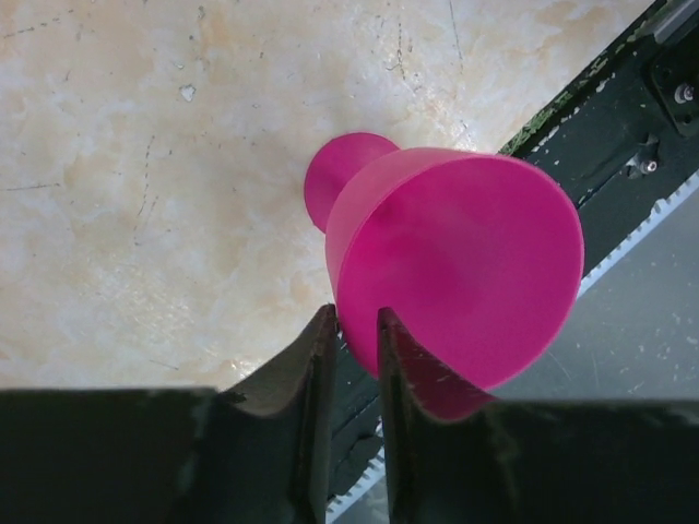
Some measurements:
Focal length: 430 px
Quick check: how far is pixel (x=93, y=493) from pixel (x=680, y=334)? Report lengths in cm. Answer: 47.9 centimetres
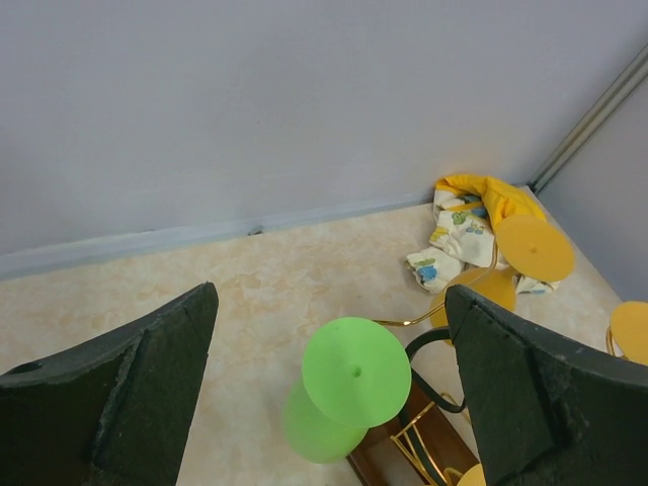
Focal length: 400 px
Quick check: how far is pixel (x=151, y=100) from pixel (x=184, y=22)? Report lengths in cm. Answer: 9.3 centimetres
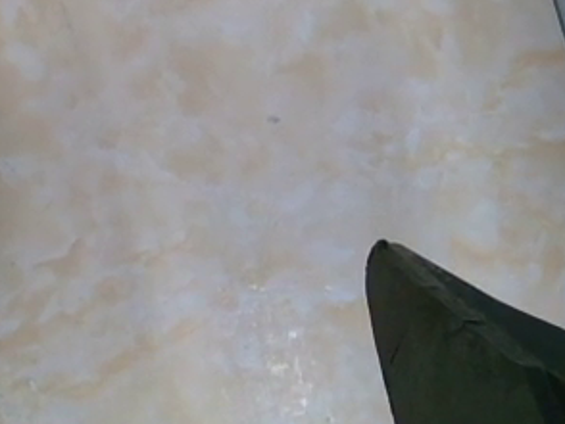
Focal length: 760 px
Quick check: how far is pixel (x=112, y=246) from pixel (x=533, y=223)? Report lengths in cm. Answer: 21.9 centimetres
